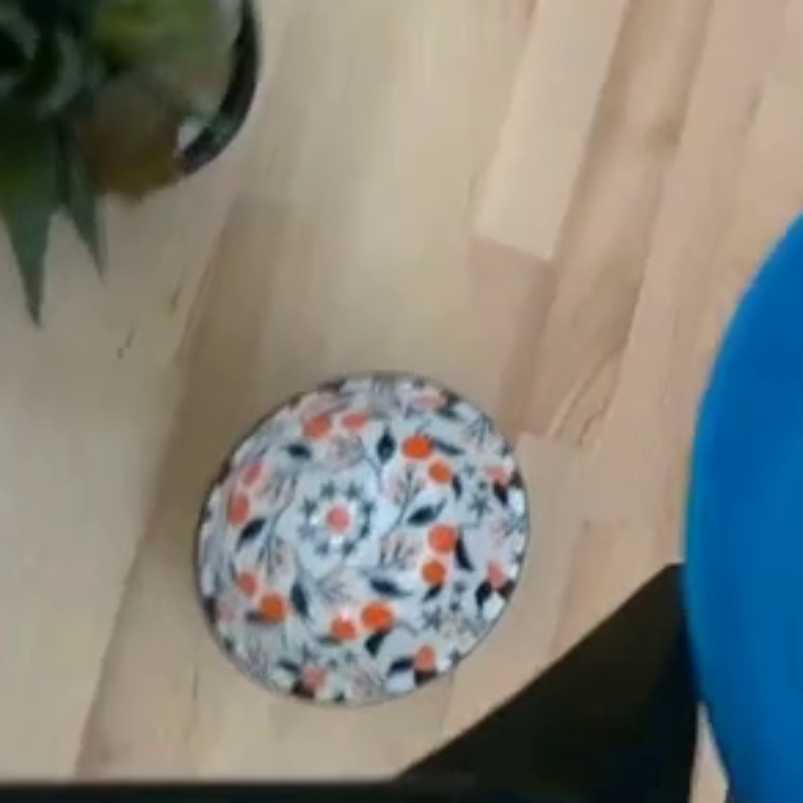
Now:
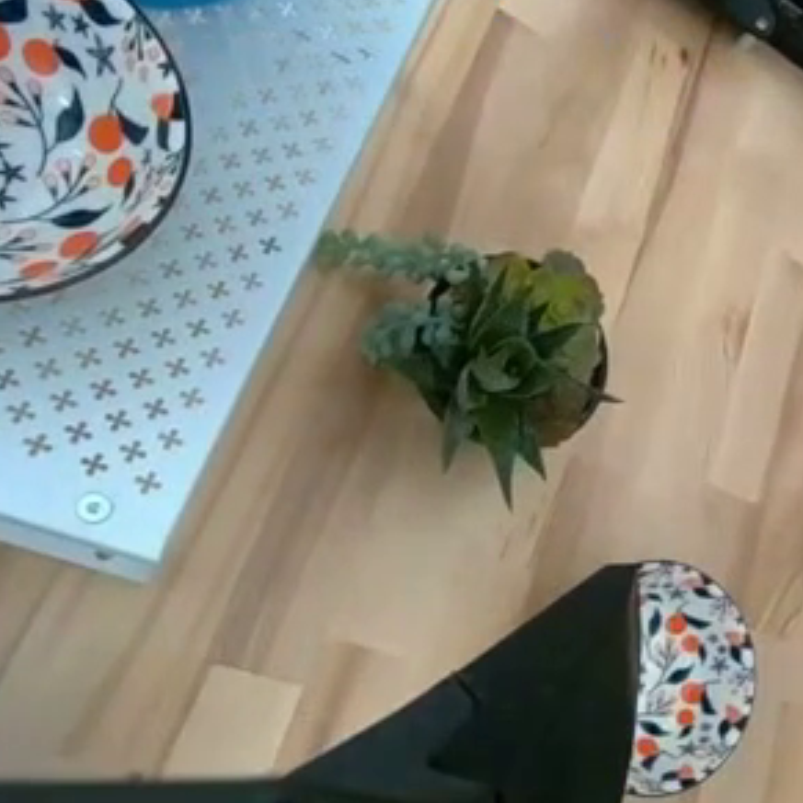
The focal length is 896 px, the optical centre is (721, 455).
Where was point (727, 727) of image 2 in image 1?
[487, 592]
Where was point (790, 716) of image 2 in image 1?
[592, 539]
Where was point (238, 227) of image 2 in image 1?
out of view
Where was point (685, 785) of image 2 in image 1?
[422, 679]
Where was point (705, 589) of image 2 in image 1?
[450, 409]
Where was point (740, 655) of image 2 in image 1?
[507, 496]
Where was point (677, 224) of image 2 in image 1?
out of view
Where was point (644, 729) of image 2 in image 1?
[373, 591]
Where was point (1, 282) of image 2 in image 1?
out of view
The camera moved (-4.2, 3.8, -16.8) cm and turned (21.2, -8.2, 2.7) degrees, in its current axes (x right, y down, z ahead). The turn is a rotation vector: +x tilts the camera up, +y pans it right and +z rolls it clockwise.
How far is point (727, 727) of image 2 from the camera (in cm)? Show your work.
In image 1: (487, 592)
Lens distortion: small
With the camera's turn undone = (487, 592) rotated by (-21.2, 8.2, -2.7) degrees = (614, 970)
Disparity in y = 970 - 727 = 243 px
Pixels from centre = 970 - 455 = 515 px
Depth = (focal length * move down - pixels from centre * move ahead) / disparity = (896 * 3.8 - 515 * (-16.8)) / 243 = (3404.8 - (-8652)) / 243 = 12056.8 / 243 = 49.6 cm
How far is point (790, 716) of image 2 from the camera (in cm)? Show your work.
In image 1: (592, 539)
Lens distortion: small
With the camera's turn undone = (592, 539) rotated by (-21.2, 8.2, -2.7) degrees = (728, 904)
Disparity in y = 904 - 716 = 188 px
Pixels from centre = 904 - 455 = 449 px
Depth = (focal length * move down - pixels from centre * move ahead) / disparity = (896 * 3.8 - 449 * (-16.8)) / 188 = (3404.8 - (-7543.2)) / 188 = 10948 / 188 = 58.2 cm
